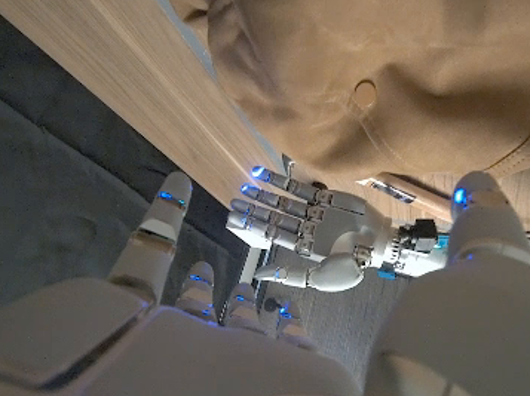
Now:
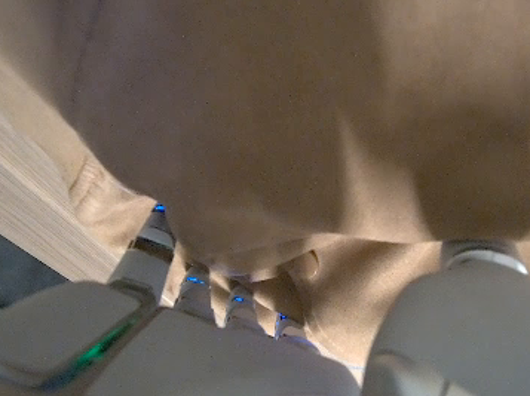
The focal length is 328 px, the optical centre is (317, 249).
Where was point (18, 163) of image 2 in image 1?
[111, 4]
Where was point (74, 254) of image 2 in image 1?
[149, 105]
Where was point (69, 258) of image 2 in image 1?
[143, 110]
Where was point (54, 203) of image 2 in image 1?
[138, 48]
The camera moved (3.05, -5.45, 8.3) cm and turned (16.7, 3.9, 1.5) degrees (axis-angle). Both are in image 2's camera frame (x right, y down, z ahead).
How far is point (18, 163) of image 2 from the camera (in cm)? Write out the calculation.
Same point in image 1: (111, 4)
Lens distortion: small, but non-square pixels can throw off triangulation
Depth by eye ~ 31.5 cm
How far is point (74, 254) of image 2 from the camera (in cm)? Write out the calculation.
Same point in image 1: (149, 105)
Lens distortion: small, but non-square pixels can throw off triangulation
Depth by eye ~ 45.9 cm
